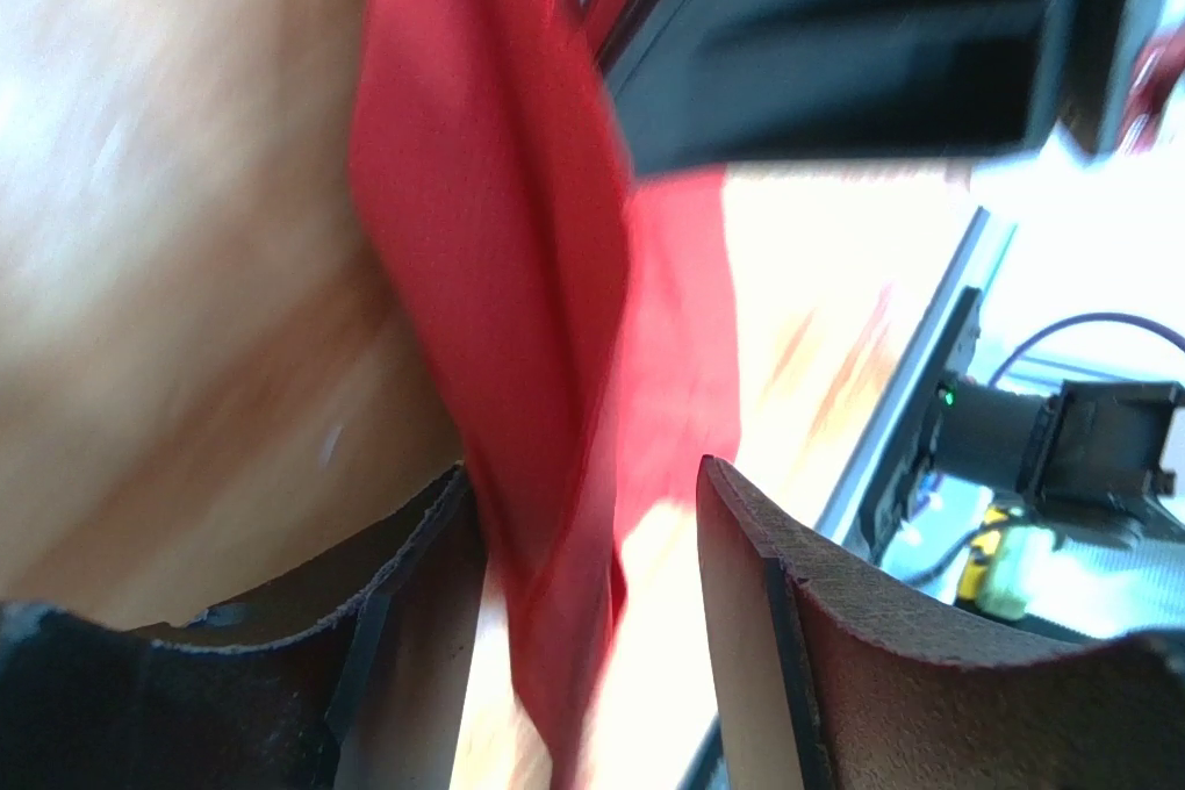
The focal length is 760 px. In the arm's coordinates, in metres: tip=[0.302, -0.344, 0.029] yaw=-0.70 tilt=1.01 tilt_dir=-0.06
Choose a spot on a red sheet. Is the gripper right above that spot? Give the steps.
Red sheet: at (555, 268)
Spot straight below the gripper: (514, 446)
Gap right in the picture ≈ -0.013 m, after correcting for the viewing angle (in raw pixels, the point is right of the landing spot)
Gap up in the picture ≈ 0.044 m
Picture right, in the arm's axes = (cos(yaw), sin(yaw)) = (cos(-0.70), sin(-0.70)) = (0.765, -0.644)
Picture up, in the arm's axes = (-sin(yaw), cos(yaw)) = (0.644, 0.765)
Move = gap right × picture right + gap up × picture up = -0.013 × (0.765, -0.644) + 0.044 × (0.644, 0.765) = (0.018, 0.042) m
Goal = tip + move = (0.302, -0.344) + (0.018, 0.042) = (0.320, -0.302) m
Length of the move = √(0.018² + 0.042²) = 0.046 m
Lined up (within 0.02 m)? 0.046 ≥ 0.02, so no
